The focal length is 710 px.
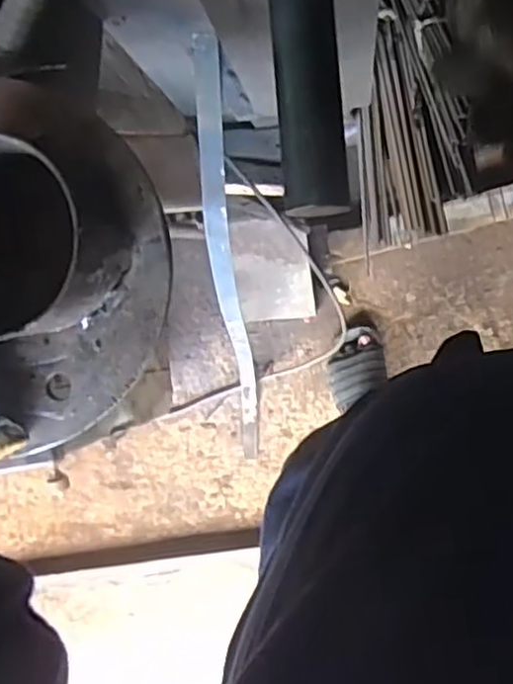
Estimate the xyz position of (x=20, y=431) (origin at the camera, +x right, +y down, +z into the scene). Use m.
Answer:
(-0.148, 0.056, 0.462)

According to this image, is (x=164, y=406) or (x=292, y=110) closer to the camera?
(x=292, y=110)

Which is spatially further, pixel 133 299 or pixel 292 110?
pixel 133 299

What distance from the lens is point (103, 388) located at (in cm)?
47.0

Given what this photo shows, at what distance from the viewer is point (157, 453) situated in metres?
1.345

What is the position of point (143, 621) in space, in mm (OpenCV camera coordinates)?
(-213, 533, 1406)

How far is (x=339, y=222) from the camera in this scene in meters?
1.213

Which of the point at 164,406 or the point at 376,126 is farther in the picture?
the point at 164,406

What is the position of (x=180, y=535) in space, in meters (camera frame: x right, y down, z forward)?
(-0.139, 0.358, 1.351)

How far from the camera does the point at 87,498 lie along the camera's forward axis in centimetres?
137.6

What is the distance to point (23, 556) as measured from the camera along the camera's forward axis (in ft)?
4.579

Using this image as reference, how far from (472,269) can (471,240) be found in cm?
5.2

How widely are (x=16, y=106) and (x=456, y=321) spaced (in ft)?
3.119

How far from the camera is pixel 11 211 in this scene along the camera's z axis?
1.456 ft

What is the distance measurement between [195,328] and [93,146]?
87.0 centimetres

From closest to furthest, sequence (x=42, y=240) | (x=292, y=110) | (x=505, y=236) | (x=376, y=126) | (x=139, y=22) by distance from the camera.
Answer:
(x=292, y=110)
(x=42, y=240)
(x=139, y=22)
(x=376, y=126)
(x=505, y=236)

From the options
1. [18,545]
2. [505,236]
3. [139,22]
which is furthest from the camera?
[18,545]

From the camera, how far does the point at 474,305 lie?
125.0 centimetres

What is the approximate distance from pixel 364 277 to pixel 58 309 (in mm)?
912

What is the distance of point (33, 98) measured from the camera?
45.6 centimetres

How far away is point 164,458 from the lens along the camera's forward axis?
1.346 m

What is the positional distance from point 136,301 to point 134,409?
2.116 feet

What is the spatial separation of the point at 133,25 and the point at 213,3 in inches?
9.70
